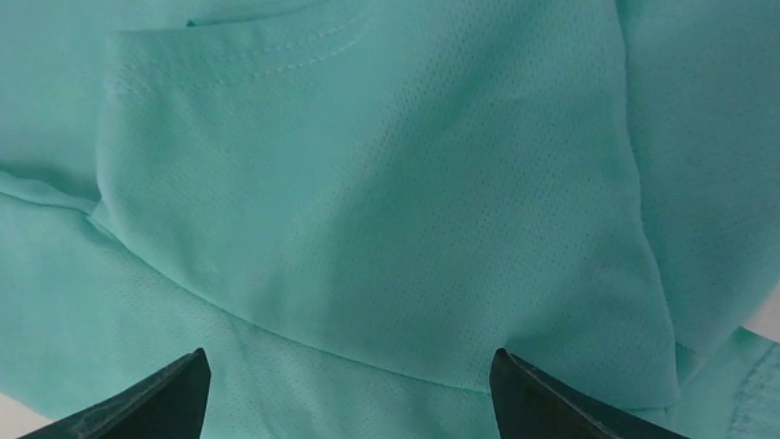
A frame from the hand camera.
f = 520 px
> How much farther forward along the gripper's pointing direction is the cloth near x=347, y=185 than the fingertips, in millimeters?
Ignoring sideways offset, the cloth near x=347, y=185 is ahead of the fingertips along the approach axis by 36 millimeters.
